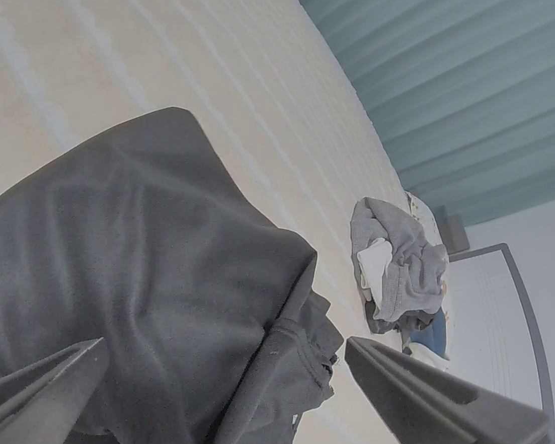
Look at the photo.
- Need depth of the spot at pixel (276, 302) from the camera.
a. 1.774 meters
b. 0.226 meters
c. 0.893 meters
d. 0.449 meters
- b.
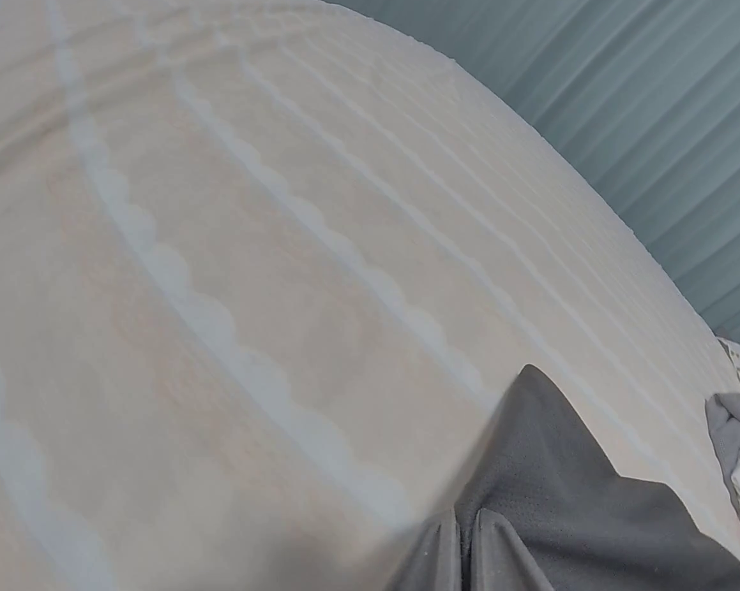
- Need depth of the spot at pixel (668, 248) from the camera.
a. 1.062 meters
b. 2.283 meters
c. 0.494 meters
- a.
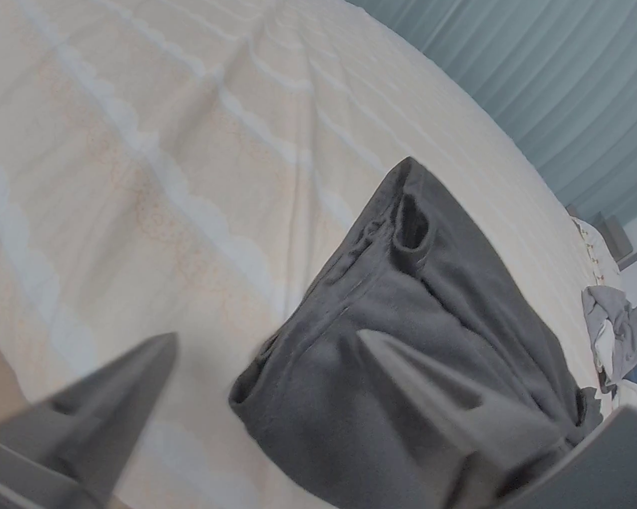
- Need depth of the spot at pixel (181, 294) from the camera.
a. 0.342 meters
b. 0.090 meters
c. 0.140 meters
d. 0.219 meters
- b.
